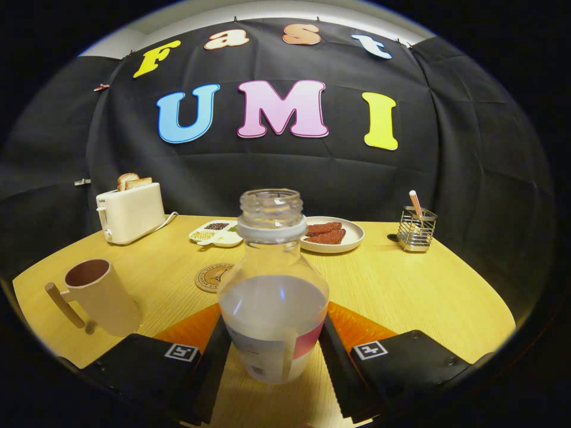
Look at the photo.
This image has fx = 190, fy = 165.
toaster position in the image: [131, 211]
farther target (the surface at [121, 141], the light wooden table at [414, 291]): the surface at [121, 141]
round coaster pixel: [212, 277]
